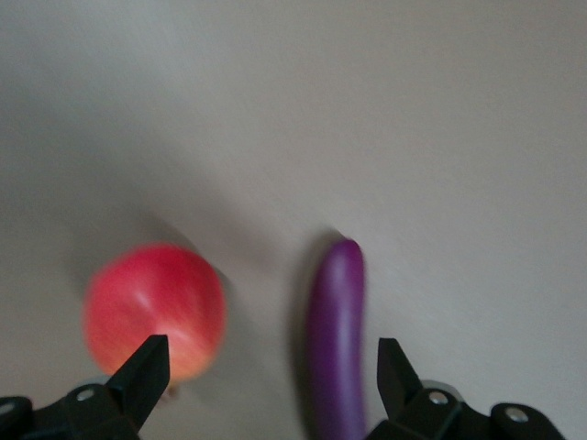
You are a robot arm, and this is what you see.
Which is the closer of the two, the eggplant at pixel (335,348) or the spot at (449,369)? The eggplant at pixel (335,348)
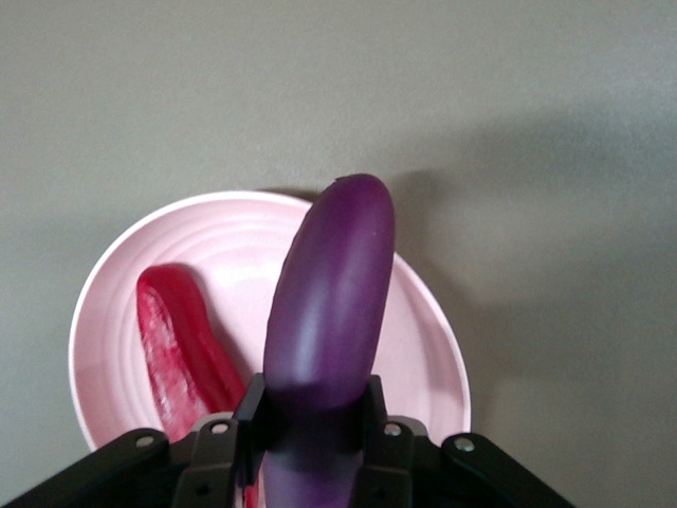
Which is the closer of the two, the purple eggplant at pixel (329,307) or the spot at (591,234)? The purple eggplant at pixel (329,307)
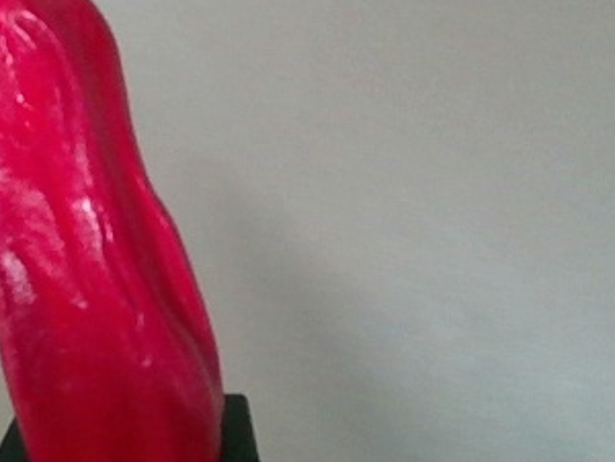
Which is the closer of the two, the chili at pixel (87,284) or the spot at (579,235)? The chili at pixel (87,284)
